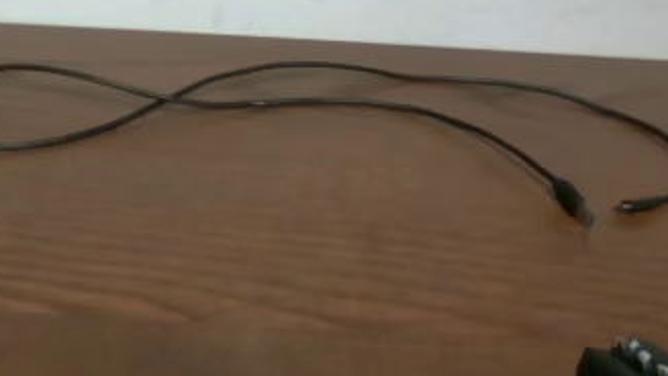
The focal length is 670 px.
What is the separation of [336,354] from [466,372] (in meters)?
0.059

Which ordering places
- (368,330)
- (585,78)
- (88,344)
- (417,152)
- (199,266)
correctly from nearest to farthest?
(88,344), (368,330), (199,266), (417,152), (585,78)

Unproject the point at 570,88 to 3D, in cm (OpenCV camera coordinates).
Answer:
(19.6, -8.3, 56.3)

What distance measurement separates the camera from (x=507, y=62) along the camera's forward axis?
595 millimetres

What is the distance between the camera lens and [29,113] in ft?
1.502

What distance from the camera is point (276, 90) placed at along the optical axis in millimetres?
516

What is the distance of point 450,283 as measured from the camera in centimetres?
35.8

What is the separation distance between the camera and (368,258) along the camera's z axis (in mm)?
366

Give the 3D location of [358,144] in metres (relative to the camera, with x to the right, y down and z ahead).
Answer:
(0.016, -0.031, 0.464)

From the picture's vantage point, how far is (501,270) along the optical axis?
1.213ft

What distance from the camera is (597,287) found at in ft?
1.203

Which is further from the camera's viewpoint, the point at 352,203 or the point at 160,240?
the point at 352,203

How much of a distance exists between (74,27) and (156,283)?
348 millimetres

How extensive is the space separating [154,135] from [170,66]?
0.108 metres

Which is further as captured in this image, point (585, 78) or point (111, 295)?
point (585, 78)

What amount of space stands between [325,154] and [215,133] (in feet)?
0.258

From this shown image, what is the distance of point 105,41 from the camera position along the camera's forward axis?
56.4 centimetres

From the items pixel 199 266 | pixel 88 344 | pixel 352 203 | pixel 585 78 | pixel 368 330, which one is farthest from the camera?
pixel 585 78

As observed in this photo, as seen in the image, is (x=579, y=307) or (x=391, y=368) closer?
(x=391, y=368)

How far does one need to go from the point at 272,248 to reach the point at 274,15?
0.953ft

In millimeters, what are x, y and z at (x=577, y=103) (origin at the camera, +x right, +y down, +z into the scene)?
(194, -69, 543)

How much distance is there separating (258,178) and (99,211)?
0.099 metres

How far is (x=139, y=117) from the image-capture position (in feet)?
1.530
